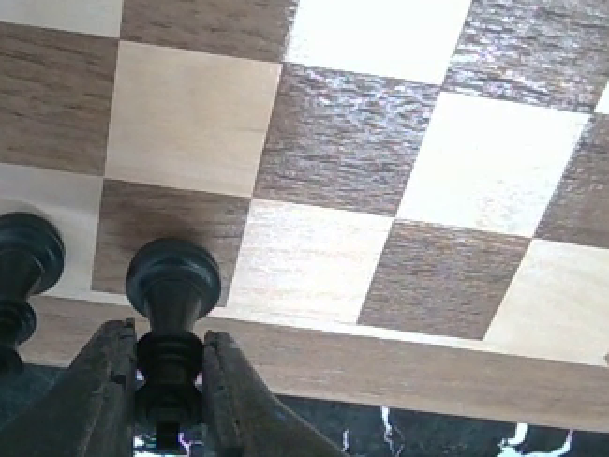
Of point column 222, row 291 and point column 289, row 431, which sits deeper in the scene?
point column 222, row 291
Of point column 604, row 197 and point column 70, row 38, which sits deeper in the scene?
point column 604, row 197
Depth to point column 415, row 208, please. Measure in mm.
around 174 millimetres
